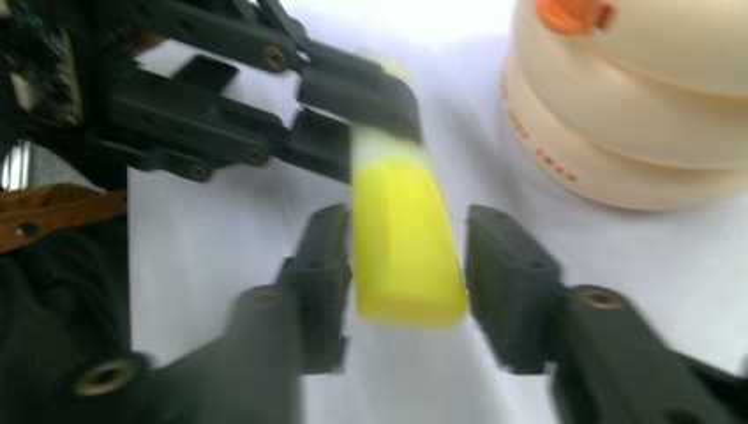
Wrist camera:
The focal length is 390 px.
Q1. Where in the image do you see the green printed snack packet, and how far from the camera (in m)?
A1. no green printed snack packet in view

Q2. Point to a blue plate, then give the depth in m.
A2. not in view

